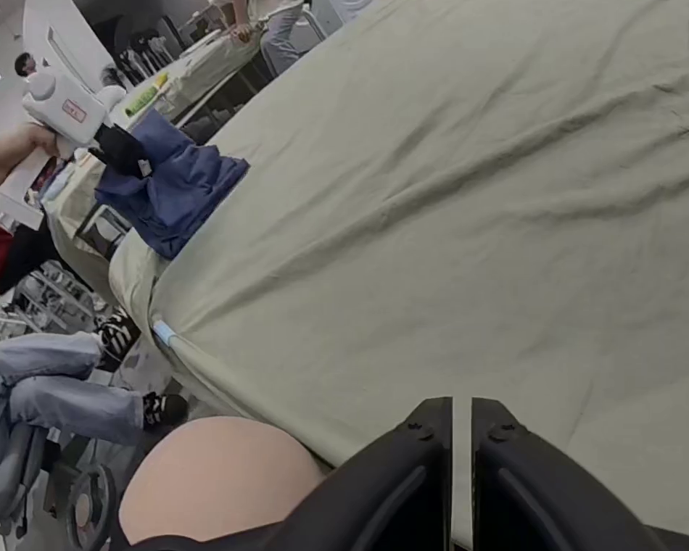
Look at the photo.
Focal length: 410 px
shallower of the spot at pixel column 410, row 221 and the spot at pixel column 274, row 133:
spot at pixel column 410, row 221
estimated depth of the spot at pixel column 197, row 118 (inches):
61.8
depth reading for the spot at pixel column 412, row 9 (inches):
30.7
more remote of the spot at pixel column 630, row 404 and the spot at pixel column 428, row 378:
spot at pixel column 428, row 378
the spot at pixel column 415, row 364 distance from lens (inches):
10.3
